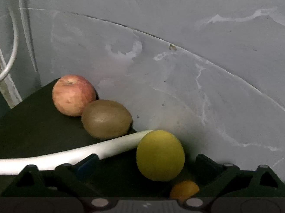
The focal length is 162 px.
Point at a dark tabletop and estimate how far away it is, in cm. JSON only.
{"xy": [26, 123], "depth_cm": 21.4}
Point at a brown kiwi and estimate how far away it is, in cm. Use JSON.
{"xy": [106, 118], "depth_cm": 19.3}
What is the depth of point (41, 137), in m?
0.20
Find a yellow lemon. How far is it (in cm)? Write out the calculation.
Position in the image: (160, 155)
Endpoints: (159, 181), (161, 130)
Size in the image = √((161 − 159)² + (181 − 130)²) = 51 px
Physical size ≈ 5.7 cm
Depth = focal length × physical size / size in the image = 162 × 5.7 / 51 = 18.1 cm
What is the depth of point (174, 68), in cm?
14.3
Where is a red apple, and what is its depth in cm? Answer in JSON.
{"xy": [73, 95], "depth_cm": 20.4}
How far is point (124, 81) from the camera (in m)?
0.20
